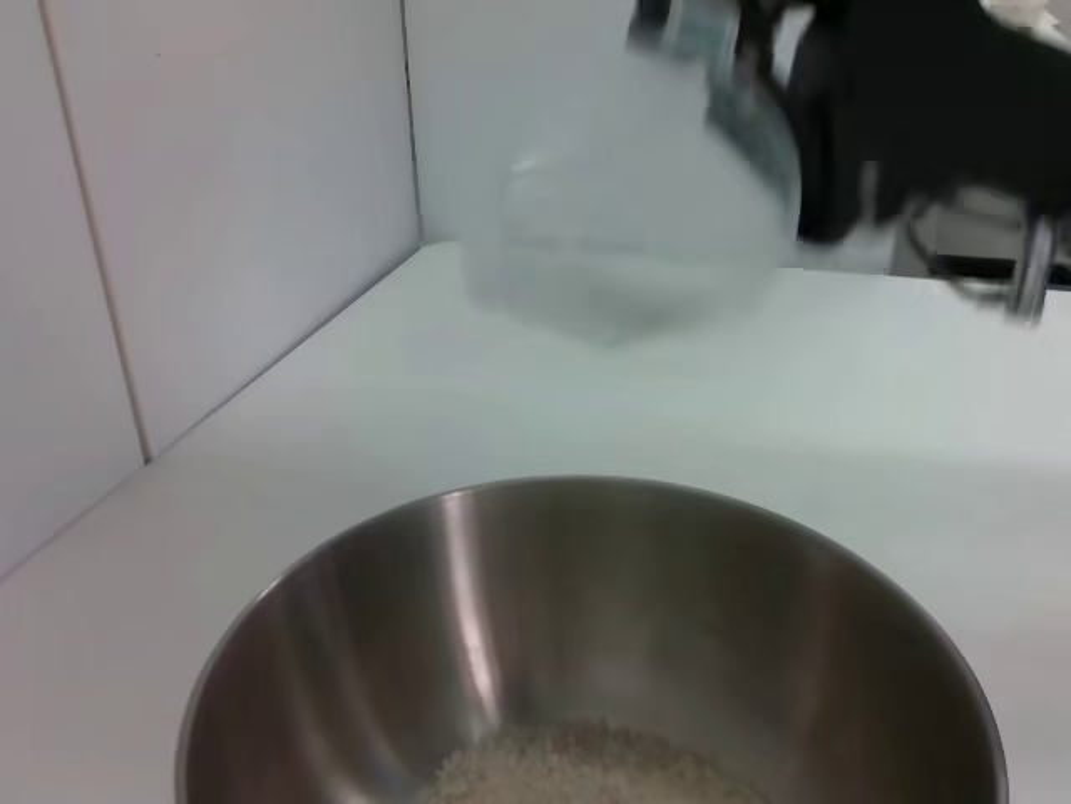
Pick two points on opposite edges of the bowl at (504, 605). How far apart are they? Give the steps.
Actual size ~ 22.5 cm
Edge pixels: (221, 640), (949, 640)
Size in the image = 949 - 221 = 728 px
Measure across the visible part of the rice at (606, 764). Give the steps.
Actual size ~ 9.9 cm
Edge pixels: (444, 764), (715, 764)
Size in the image = 715 - 444 = 271 px
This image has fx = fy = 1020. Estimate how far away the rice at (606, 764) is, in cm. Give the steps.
Distance from the camera = focal length * actual size / size in the image = 1020 * 9.9 / 271 = 37.3 cm
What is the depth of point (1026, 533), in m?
0.503
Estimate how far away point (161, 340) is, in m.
0.583
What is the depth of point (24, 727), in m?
0.408
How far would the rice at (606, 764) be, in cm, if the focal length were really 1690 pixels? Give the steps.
Distance from the camera = focal length * actual size / size in the image = 1690 * 9.9 / 271 = 61.7 cm
